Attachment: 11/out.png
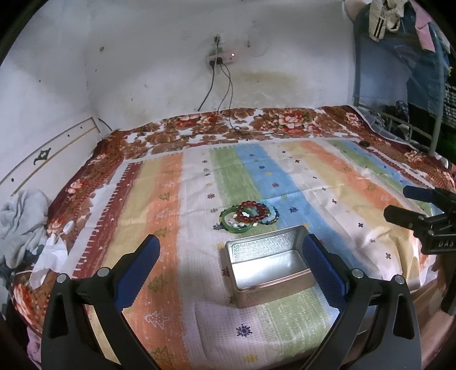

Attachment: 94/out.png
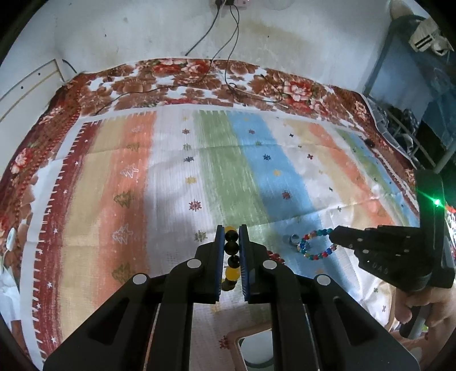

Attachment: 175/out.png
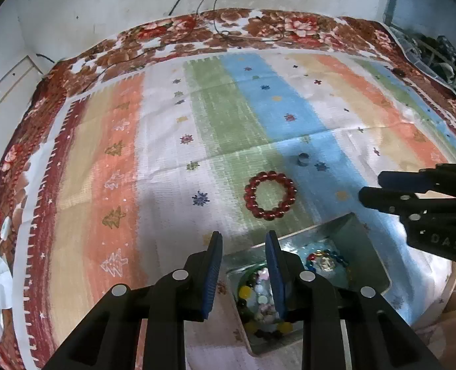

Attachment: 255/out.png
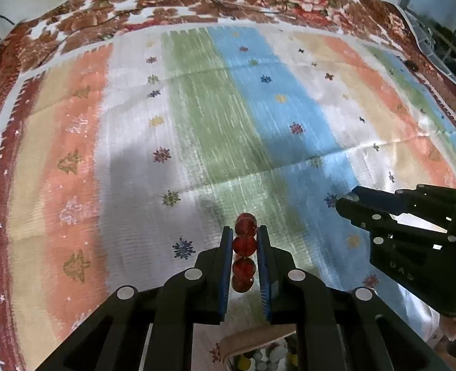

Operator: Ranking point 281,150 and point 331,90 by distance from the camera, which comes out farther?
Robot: Looks like point 331,90.
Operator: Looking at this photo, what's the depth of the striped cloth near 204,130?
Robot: Roughly 28.7 cm from the viewpoint.
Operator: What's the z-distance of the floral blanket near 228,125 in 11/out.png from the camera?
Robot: I'd estimate 100.8 cm.
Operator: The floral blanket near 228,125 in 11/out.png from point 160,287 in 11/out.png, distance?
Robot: It comes to 93.9 cm.
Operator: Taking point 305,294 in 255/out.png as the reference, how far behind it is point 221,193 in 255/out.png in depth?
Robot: by 18.4 cm
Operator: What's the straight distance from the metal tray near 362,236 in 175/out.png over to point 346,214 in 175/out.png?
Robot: Just about 3.0 cm.
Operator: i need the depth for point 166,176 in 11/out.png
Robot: 58.6 cm or so.
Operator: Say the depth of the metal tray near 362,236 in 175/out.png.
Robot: Estimated at 16.5 cm.
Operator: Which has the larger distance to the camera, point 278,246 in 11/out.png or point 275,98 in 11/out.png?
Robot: I think point 275,98 in 11/out.png.
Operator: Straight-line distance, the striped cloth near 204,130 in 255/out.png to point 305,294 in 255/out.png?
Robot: Just about 25.5 cm.
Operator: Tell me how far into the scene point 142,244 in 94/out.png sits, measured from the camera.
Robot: Roughly 24.2 cm.
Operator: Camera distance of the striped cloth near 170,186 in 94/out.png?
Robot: Depth: 32.3 cm.
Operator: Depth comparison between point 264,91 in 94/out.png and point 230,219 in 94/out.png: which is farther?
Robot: It's point 264,91 in 94/out.png.
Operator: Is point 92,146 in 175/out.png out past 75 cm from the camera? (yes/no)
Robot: No
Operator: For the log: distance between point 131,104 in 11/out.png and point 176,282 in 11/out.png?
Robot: approx 119.7 cm
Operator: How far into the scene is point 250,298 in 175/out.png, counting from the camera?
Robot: 19.0 cm, roughly.
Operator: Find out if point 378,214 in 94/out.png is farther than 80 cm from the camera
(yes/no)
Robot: No
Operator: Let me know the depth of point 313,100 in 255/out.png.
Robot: About 33.6 cm from the camera.
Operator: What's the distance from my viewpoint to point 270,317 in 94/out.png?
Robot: Maybe 20.9 cm.
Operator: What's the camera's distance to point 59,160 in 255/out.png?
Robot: Depth: 24.4 cm.
